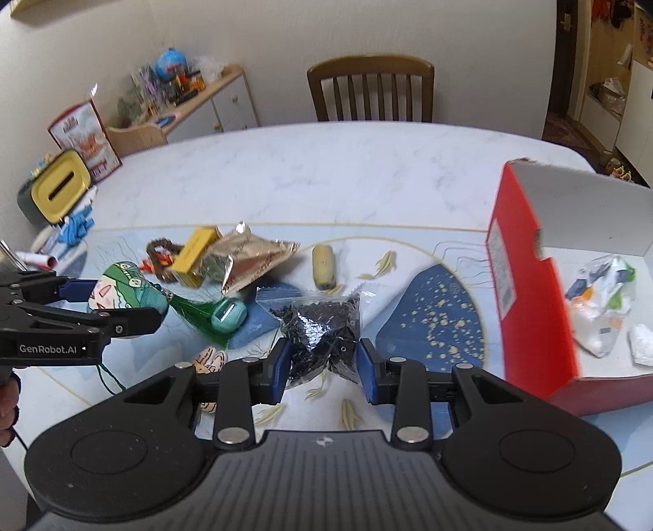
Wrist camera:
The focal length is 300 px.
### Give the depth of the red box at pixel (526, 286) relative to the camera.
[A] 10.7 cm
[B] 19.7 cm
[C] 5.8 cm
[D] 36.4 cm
B

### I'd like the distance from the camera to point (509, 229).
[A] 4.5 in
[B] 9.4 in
B

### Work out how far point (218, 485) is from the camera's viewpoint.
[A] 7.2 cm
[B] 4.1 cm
B

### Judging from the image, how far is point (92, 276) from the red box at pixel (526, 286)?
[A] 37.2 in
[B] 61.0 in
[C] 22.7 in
C

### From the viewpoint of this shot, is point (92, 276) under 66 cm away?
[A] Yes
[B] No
A

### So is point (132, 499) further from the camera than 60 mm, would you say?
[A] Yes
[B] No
B

